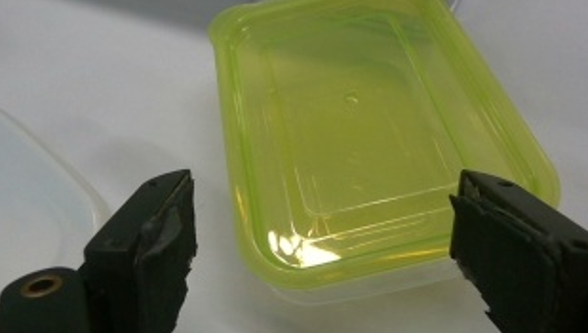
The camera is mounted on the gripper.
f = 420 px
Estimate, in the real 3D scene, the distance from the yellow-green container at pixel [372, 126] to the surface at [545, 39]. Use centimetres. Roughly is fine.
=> ~12 cm
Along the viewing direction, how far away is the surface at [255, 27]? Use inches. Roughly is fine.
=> ~10 in
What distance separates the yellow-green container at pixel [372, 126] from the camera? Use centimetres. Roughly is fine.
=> ~21 cm
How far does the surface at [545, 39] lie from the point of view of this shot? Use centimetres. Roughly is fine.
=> ~24 cm
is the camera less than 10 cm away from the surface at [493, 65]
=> no
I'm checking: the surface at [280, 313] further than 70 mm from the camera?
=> yes
